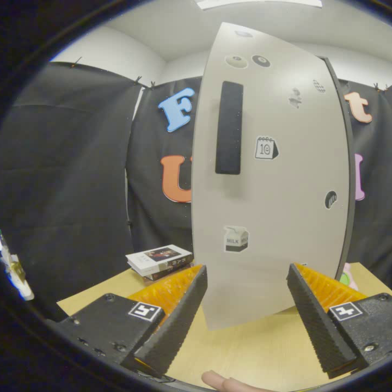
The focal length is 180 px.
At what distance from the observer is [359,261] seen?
71.4 cm

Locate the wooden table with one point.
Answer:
(249,348)

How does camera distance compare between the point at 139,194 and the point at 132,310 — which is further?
the point at 139,194

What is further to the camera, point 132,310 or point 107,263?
point 107,263

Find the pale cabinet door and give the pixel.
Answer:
(271, 179)

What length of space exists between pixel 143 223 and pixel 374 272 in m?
1.69

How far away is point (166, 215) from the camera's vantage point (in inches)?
42.88

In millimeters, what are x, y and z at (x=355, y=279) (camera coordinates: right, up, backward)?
(604, -389, -416)

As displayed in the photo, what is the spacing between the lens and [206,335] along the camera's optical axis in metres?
0.31

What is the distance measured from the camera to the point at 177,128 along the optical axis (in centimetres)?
110.6

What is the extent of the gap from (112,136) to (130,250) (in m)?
0.88

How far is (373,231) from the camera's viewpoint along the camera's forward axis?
2.197ft

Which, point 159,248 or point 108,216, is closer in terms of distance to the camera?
point 159,248

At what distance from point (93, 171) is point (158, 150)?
45.5cm

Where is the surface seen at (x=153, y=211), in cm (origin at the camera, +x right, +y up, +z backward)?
(-27.7, -10.9, -111.9)

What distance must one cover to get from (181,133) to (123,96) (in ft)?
2.05

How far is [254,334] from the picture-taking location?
11.33 inches

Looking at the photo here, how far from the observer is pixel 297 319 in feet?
0.99

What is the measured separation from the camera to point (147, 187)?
3.738 ft
